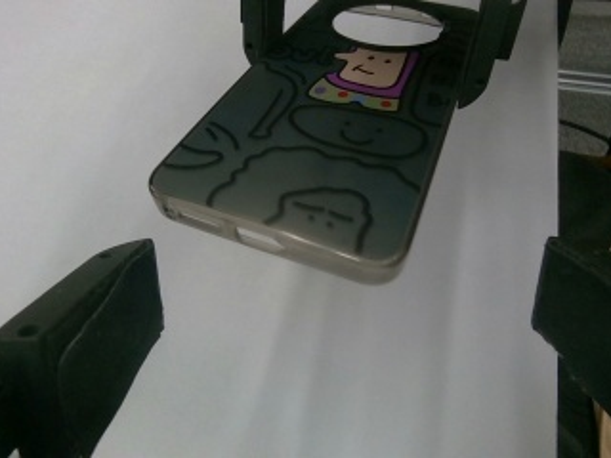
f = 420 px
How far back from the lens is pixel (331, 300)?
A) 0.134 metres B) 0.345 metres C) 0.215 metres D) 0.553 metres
C
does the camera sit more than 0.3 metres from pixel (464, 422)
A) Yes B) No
B
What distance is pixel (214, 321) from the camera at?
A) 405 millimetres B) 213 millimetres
B
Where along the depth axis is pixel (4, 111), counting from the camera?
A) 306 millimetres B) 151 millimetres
A
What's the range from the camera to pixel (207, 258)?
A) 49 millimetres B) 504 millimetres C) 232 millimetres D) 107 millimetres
C
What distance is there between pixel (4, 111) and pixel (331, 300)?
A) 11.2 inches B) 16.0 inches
A
